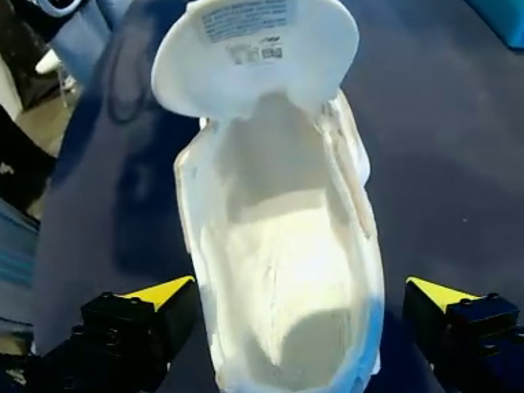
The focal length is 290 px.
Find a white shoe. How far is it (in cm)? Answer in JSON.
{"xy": [257, 56], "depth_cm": 10.1}
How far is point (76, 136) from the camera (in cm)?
30.6
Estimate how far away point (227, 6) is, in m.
0.077
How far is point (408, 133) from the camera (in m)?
0.247
